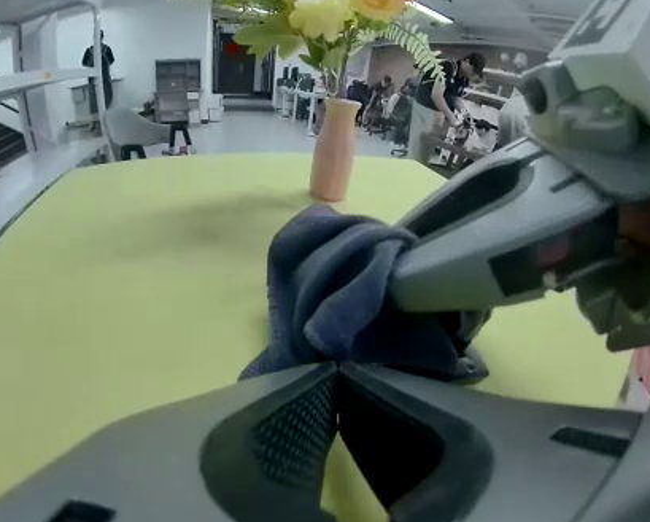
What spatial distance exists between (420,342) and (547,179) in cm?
9.0

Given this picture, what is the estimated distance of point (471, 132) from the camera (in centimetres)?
201.6

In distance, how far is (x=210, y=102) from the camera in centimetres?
415.7

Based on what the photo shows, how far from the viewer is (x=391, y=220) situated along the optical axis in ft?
1.034

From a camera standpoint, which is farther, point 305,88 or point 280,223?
point 305,88

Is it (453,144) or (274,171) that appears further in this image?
(453,144)

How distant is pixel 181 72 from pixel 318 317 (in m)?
5.367

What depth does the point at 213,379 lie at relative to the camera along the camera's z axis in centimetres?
12.9

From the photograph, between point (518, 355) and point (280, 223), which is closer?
point (518, 355)

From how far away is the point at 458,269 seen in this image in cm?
8.0

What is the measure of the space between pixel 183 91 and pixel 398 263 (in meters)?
5.334

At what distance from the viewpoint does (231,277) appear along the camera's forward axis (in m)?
0.194

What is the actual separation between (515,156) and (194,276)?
0.767 feet

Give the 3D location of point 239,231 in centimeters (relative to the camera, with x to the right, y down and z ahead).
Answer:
(-9.1, -3.1, 24.6)

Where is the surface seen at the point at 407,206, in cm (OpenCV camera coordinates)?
(13.2, -8.7, 36.4)

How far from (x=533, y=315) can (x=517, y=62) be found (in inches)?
183.75

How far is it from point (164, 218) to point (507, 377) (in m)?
0.368

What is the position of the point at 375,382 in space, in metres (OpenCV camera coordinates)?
(0.019, 0.046, 0.084)

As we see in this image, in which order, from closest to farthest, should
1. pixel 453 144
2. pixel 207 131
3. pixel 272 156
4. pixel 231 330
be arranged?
pixel 231 330 → pixel 272 156 → pixel 453 144 → pixel 207 131

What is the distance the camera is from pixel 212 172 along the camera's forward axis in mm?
360

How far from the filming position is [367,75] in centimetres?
467.4

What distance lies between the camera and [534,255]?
0.205 ft

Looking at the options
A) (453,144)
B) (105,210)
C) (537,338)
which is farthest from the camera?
(453,144)
